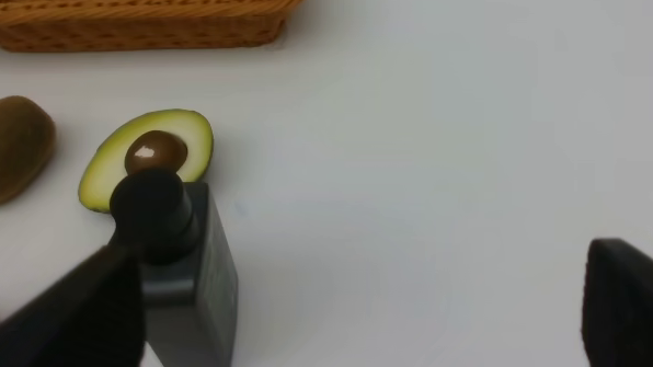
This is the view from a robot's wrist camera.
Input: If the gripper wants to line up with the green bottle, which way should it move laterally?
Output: left
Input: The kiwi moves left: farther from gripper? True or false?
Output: true
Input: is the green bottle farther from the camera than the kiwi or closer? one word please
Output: closer
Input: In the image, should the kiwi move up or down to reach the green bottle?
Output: down
